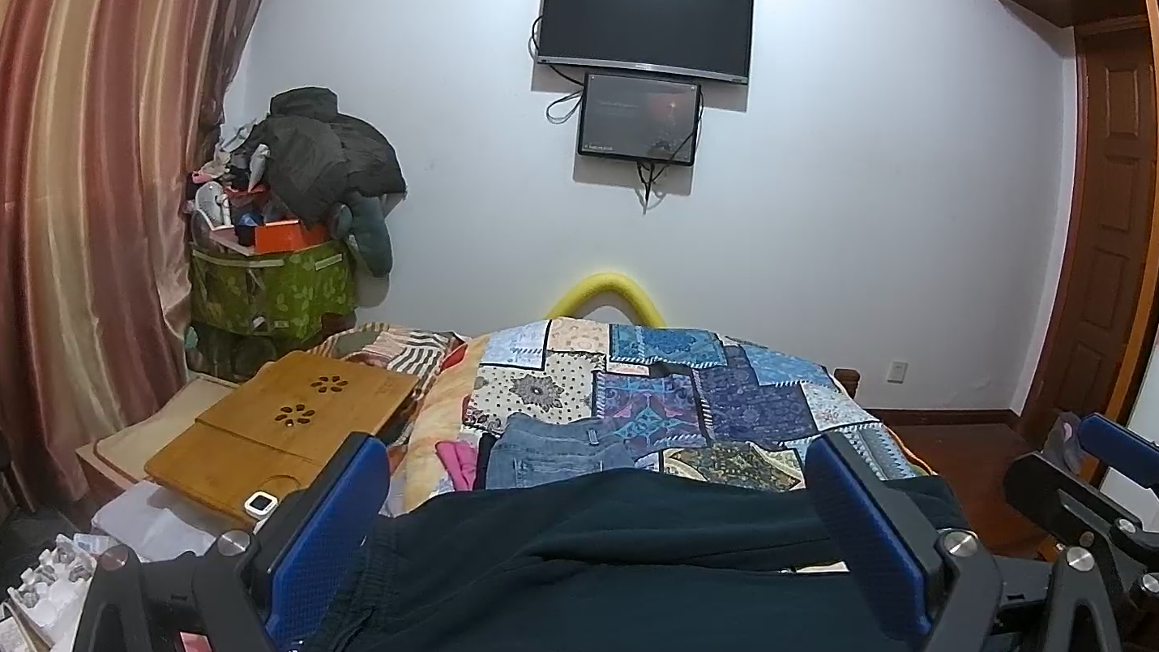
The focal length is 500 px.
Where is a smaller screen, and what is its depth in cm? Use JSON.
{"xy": [639, 117], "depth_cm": 159.0}
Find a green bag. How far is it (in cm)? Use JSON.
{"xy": [271, 289], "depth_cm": 139.4}
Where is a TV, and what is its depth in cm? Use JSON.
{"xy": [648, 17], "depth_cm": 149.8}
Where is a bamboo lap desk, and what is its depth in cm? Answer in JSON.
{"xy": [285, 430], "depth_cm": 70.8}
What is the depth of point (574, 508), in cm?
51.3
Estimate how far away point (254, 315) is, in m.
1.424
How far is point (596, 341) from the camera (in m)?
1.056
